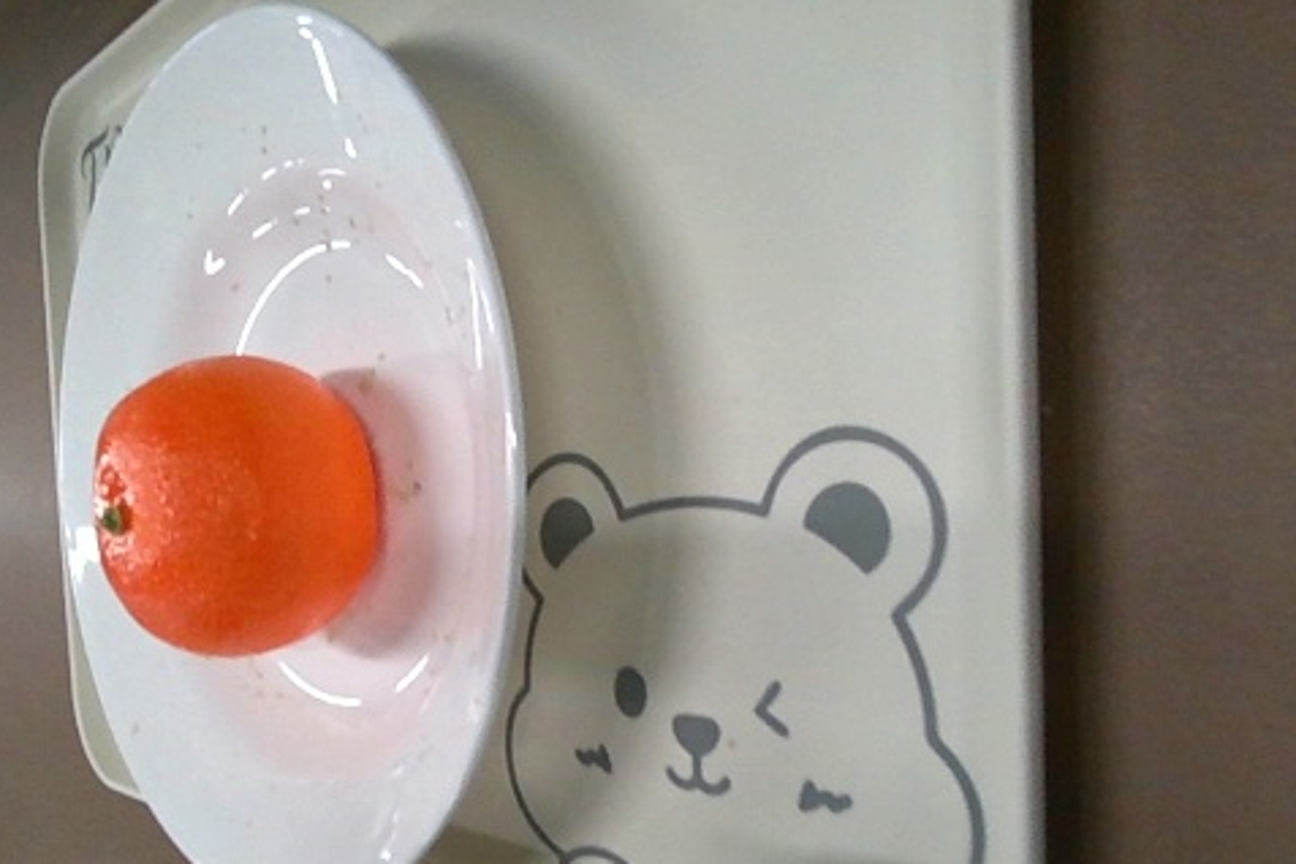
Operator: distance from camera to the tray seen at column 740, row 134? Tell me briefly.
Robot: 7.8 inches, roughly.
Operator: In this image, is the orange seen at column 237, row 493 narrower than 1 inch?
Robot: No
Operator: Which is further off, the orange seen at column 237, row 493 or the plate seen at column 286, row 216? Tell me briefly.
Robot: The more distant is the plate.
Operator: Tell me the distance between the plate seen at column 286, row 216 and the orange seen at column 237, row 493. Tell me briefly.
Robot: roughly 3.7 inches
